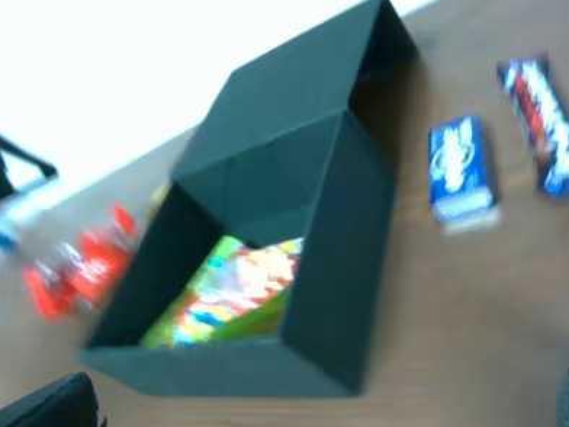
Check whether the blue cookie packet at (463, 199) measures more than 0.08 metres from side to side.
No.
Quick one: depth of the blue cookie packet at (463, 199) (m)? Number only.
0.307
